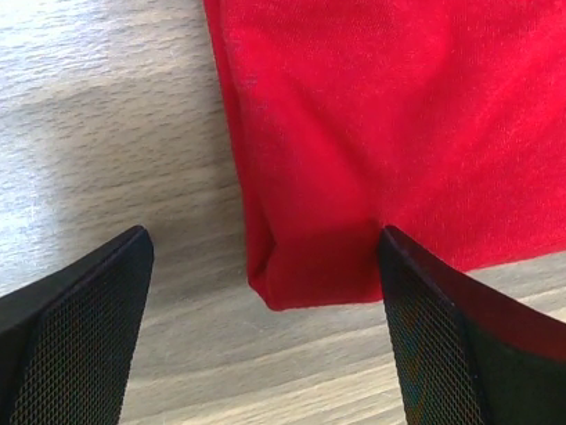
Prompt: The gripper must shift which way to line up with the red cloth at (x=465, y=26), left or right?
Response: right

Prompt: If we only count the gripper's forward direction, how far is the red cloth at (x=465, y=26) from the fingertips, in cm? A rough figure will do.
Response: 4 centimeters

